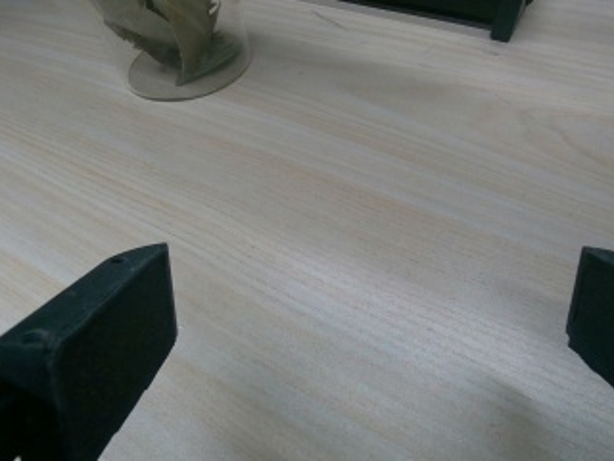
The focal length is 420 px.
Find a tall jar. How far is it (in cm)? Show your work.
Pixel: (177, 41)
Edge pixels: (112, 49), (248, 49)
Apparent size = 248 - 112 = 136 px
Physical size ~ 6.2 cm
Depth = focal length * physical size / apparent size = 420 * 6.2 / 136 = 19.1 cm
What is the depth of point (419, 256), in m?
0.135
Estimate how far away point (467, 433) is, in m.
0.103
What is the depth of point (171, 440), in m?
0.105
